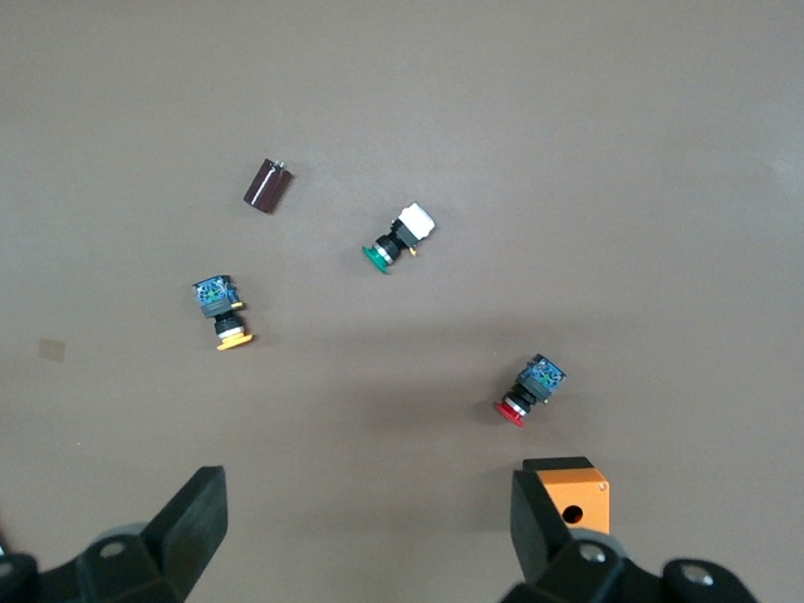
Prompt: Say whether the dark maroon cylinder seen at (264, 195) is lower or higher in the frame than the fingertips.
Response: higher

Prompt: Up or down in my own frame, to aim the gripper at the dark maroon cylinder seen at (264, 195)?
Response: up

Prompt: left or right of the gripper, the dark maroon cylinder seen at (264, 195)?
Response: left

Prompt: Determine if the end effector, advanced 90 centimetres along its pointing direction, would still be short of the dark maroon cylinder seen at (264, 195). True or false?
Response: false

